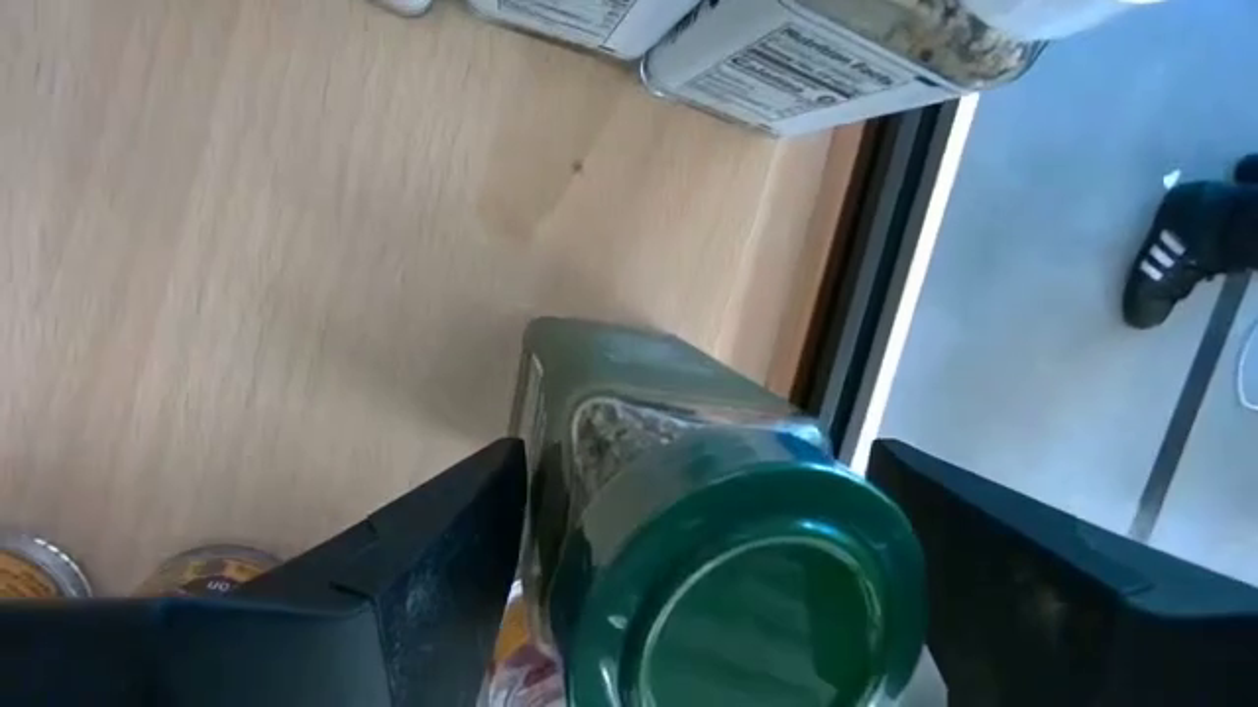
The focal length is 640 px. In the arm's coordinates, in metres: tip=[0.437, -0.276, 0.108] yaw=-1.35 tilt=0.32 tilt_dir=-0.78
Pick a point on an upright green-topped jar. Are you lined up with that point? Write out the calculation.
Upright green-topped jar: pixel (728, 588)
Going straight down, the gripper lands at: (702, 463)
Error right in the image ≈ -0.013 m, after correcting for the viewing angle (in raw pixels, the point is right of the landing spot)
Error up in the image ≈ 0.002 m
Image right, in the arm's axes = (cos(yaw), sin(yaw)) = (cos(-1.35), sin(-1.35)) = (0.219, -0.976)
Image up, in the arm's axes = (-sin(yaw), cos(yaw)) = (0.976, 0.219)
Move = error right · image right + error up · image up = -0.013 · (0.219, -0.976) + 0.002 · (0.976, 0.219) = (-0.001, 0.013) m
New position = tip + move = (0.437, -0.276) + (-0.001, 0.013) = (0.436, -0.263) m
Length of the move = √((-0.001)² + 0.013²) = 0.013 m
Lined up (within 0.02 m)? 0.013 < 0.02, so yes
